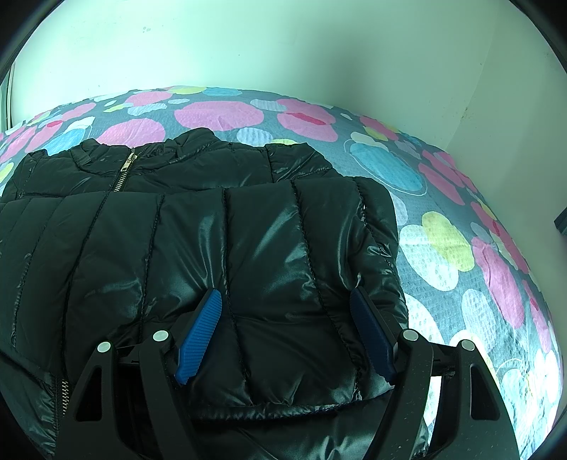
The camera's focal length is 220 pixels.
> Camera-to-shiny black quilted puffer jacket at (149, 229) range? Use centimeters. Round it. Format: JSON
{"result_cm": 12}
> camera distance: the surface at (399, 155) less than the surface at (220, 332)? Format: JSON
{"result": false}
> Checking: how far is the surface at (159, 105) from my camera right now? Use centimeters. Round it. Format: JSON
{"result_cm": 31}
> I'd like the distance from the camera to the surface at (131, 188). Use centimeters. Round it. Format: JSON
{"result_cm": 14}
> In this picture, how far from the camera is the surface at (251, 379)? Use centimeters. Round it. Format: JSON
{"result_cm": 9}
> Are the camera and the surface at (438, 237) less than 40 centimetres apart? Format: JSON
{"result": true}
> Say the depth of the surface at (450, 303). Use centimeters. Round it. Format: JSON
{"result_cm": 16}
